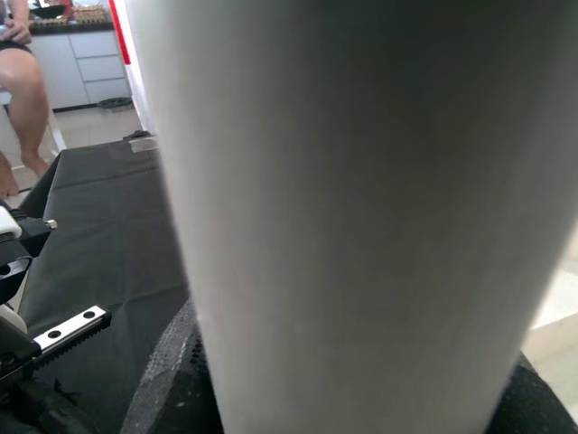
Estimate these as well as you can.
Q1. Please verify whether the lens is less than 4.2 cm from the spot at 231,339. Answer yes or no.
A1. No

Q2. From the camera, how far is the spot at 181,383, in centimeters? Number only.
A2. 6.4

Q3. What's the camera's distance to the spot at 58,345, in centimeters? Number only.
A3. 22.4

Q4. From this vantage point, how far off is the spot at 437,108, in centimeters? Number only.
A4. 3.9

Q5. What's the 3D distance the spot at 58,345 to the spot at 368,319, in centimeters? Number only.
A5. 23.9

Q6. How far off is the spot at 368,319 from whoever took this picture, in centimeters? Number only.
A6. 5.1

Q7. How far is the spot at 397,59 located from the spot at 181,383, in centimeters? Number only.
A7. 6.0

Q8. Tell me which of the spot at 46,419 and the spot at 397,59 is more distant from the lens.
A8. spot at 46,419

